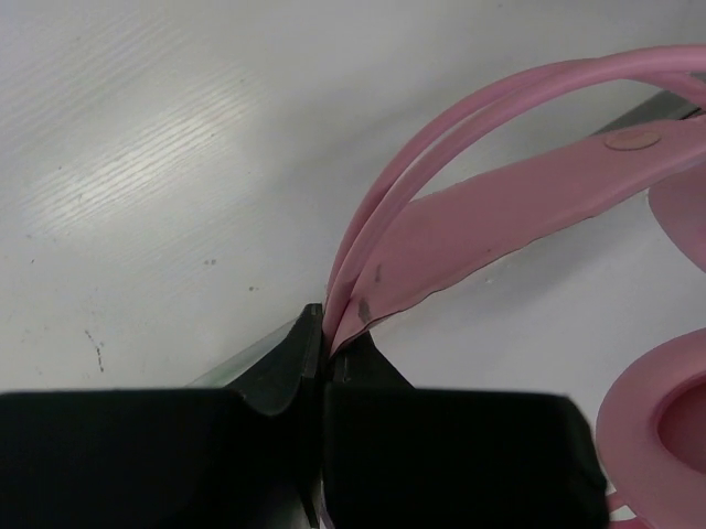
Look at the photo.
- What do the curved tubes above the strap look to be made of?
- Plastic or rubber, by the look
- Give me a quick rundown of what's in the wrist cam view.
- A black gripper is closed on one end of a pink item with a flat strap and thin curved tubes. Rounded pink parts show at the right edge, one with a recessed center. The surface behind is pale, with faint grain lines and a few dark marks.
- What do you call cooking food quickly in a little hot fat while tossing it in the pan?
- Sautéing
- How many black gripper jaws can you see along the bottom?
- Two
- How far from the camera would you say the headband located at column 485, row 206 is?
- roughly 0.106 m
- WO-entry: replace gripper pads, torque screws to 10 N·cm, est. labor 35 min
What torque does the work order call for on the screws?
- The screws should be torqued to 10 N·cm.
